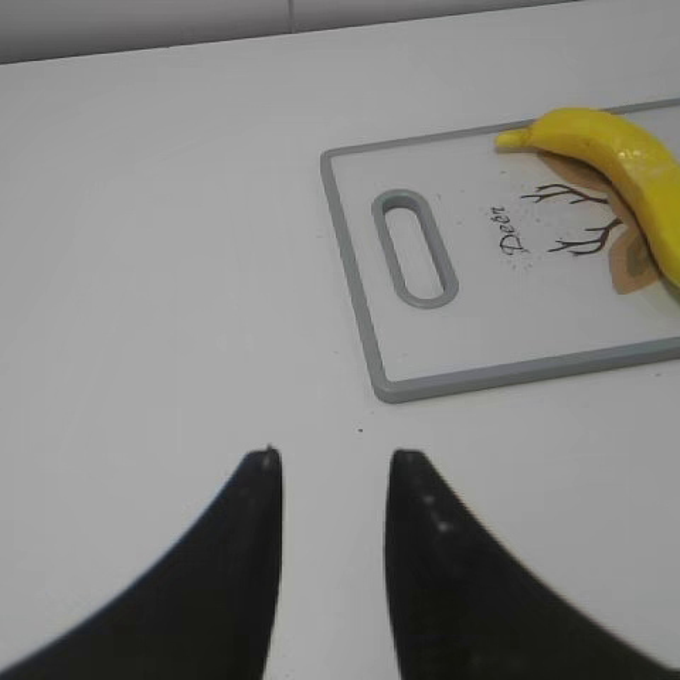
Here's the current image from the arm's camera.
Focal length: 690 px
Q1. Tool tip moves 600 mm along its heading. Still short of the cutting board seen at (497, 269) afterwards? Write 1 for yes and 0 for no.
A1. 0

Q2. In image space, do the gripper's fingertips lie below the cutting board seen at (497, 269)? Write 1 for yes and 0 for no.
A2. 1

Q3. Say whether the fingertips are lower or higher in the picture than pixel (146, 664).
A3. Higher

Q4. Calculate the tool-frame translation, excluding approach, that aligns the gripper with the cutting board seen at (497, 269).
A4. Right 4.3 in, down 2.1 in

